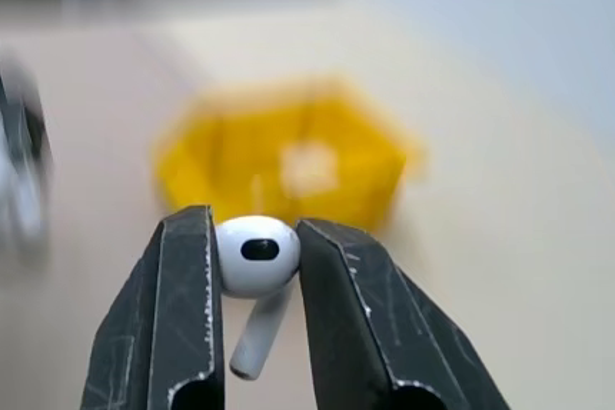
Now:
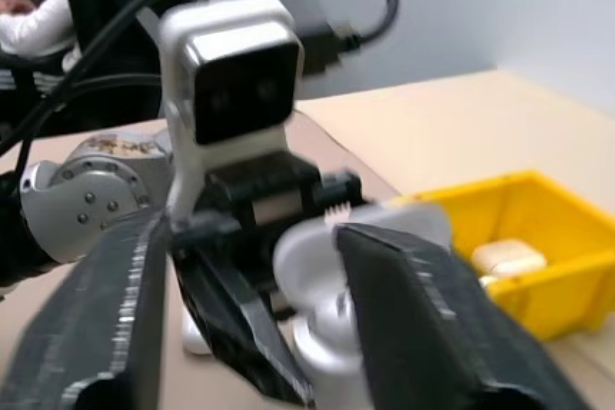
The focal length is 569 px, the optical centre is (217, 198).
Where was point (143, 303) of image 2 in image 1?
on the gripper
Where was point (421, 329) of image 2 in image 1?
on the gripper
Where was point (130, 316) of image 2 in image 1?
on the gripper
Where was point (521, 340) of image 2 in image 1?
on the gripper
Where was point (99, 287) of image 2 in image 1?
on the gripper
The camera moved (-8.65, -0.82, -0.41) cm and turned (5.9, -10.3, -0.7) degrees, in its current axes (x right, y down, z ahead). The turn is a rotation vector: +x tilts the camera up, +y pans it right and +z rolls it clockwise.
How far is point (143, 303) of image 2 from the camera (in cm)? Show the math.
In image 1: it moves with the camera, so can't triangulate
Depth by eye ~ 6.8 cm
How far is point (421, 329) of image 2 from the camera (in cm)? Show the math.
In image 1: it moves with the camera, so can't triangulate
Depth by eye ~ 6.9 cm
